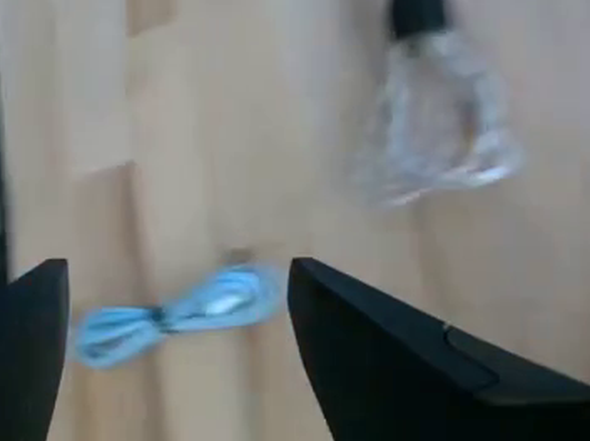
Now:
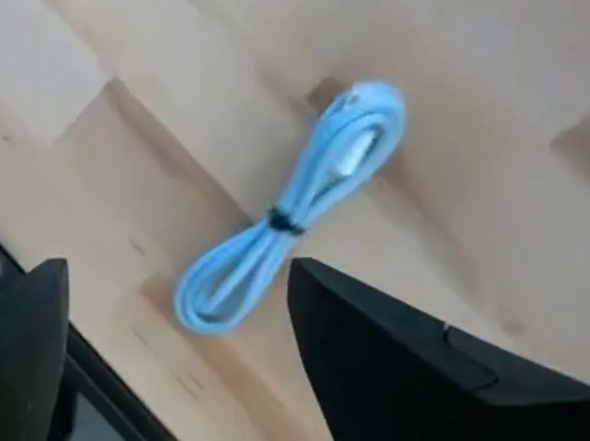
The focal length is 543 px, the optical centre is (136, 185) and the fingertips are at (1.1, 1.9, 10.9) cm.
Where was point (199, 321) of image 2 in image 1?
[85, 354]
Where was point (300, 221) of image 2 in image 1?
[171, 323]
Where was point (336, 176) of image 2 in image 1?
[206, 310]
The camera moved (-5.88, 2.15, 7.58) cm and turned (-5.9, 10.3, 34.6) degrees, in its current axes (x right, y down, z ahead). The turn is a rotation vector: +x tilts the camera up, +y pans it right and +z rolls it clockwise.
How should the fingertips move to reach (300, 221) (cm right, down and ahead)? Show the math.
Match in image 1: (171, 323)
Lens distortion: small
Without the rotation = (171, 323) rotated by (5.9, -10.3, -34.6) degrees = (133, 252)
Disparity in x = 133 - 300 = -167 px
Pixels from centre = 133 - 136 = -3 px
Depth = (focal length * move right - pixels from centre * move ahead) / disparity = (543 * (-5.88) - (-3) * 7.58) / (-167) = (-3192.84 - (-22.74)) / (-167) = -3170.1 / (-167) = 19.0 cm
Right of the camera = (x - centre x) * depth / focal length = (300 - 136) * 19.0 / 543 = 5.7 cm
Down from the camera = (y - centre y) * depth / focal length = (221 - 185) * 19.0 / 543 = 1.3 cm
From the fingertips = (right, down, depth) - fingertips = (5.7, 1.3, 19.0) - (1.1, 1.9, 10.9) = (4.6, -0.6, 8.1) cm
Is that point where the fingertips would close? no
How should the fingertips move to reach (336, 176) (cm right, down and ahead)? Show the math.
Match in image 1: (206, 310)
Lens distortion: small
Without the rotation = (206, 310) rotated by (5.9, -10.3, -34.6) degrees = (154, 222)
Disparity in x = 154 - 336 = -182 px
Pixels from centre = 154 - 136 = 18 px
Depth = (focal length * move right - pixels from centre * move ahead) / disparity = (543 * (-5.88) - 18 * 7.58) / (-182) = (-3192.84 - 136.44) / (-182) = -3329.28 / (-182) = 18.3 cm
Right of the camera = (x - centre x) * depth / focal length = (336 - 136) * 18.3 / 543 = 6.7 cm
Down from the camera = (y - centre y) * depth / focal length = (176 - 185) * 18.3 / 543 = -0.3 cm
From the fingertips = (right, down, depth) - fingertips = (6.7, -0.3, 18.3) - (1.1, 1.9, 10.9) = (5.6, -2.2, 7.4) cm
Is that point where the fingertips would close? no
